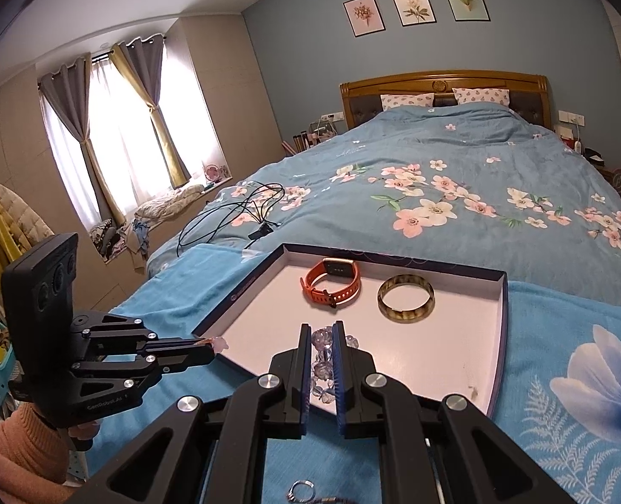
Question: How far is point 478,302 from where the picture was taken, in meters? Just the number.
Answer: 0.227

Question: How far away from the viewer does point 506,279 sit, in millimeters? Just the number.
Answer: 202

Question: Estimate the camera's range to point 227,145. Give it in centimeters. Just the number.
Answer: 234.3

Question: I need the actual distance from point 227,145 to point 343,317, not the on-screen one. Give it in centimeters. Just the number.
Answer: 250.9

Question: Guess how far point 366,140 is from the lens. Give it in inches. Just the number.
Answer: 55.0

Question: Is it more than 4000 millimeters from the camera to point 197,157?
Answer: No

